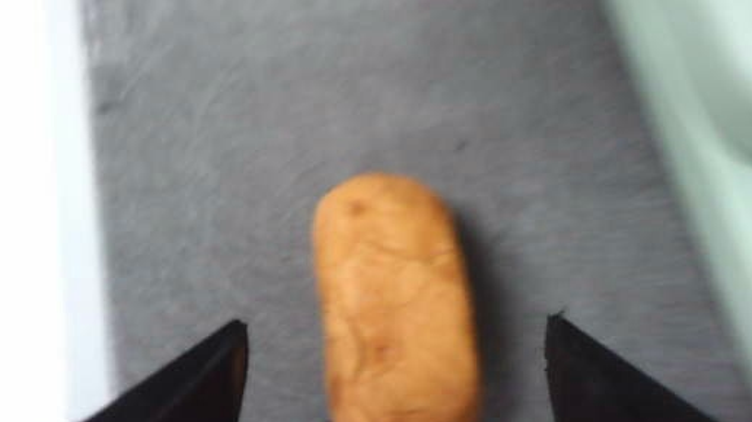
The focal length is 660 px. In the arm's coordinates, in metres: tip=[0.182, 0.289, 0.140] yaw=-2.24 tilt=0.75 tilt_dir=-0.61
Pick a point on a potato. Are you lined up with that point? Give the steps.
Potato: at (398, 312)
Spot straight below the gripper: (407, 376)
Error right in the picture ≈ -0.003 m
Error up in the picture ≈ 0.018 m
Picture right, in the arm's axes = (cos(yaw), sin(yaw)) = (cos(-2.24), sin(-2.24)) = (-0.620, -0.784)
Picture up, in the arm's axes = (-sin(yaw), cos(yaw)) = (0.784, -0.620)
Move = error right × picture right + error up × picture up = -0.003 × (-0.620, -0.784) + 0.018 × (0.784, -0.620) = (0.016, -0.009) m
Target = tip + move = (0.182, 0.289) + (0.016, -0.009) = (0.198, 0.280) m
Length of the move = √(0.016² + (-0.009)²) = 0.018 m
Lined up (within 0.02 m)? 0.018 < 0.02, so yes
